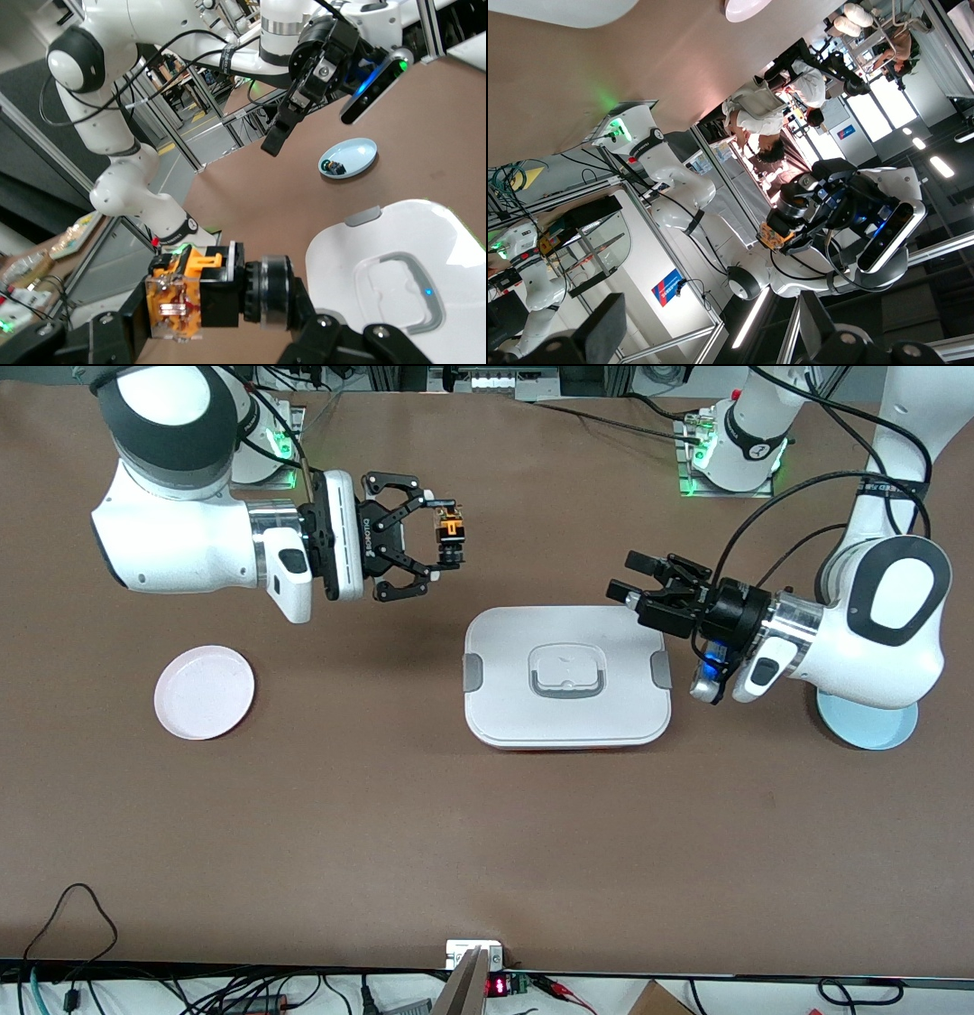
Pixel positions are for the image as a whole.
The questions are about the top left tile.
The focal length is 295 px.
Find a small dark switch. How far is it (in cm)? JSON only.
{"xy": [332, 166], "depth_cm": 91.2}
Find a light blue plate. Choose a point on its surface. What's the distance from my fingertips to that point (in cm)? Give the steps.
Where the fingertips would meet: pixel (225, 290), depth ≈ 16.4 cm
Light blue plate: pixel (357, 152), depth ≈ 92.5 cm
Forward = object depth − fingertip depth = 92.5 − 16.4 = 76.1 cm
Right of the fingertips ≈ 36.5 cm
Down from the fingertips ≈ -15.8 cm
Distance = √(forward² + right² + down²) = √(76.1² + 36.5² + (-15.8)²) = 85.9 cm
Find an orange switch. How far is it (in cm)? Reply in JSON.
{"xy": [184, 295], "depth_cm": 12.4}
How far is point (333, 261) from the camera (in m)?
0.48
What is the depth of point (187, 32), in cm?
49.3
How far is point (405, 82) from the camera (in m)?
1.12
